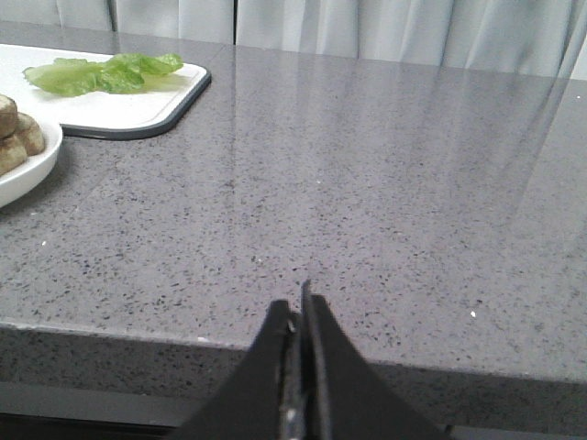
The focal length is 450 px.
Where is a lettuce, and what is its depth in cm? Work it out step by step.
Pixel: (71, 77)
Edges: (26, 78), (174, 70)
Size in pixels = √((174 − 26)² + (78 − 70)²) = 148 px
Actual size ≈ 13.9 cm
Depth = focal length × actual size ÷ size in pixels = 450 × 13.9 ÷ 148 = 42.3 cm
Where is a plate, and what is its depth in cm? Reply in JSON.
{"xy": [19, 181], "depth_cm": 26.3}
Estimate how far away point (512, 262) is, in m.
0.27
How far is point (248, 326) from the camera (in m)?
0.20
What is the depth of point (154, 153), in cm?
35.5
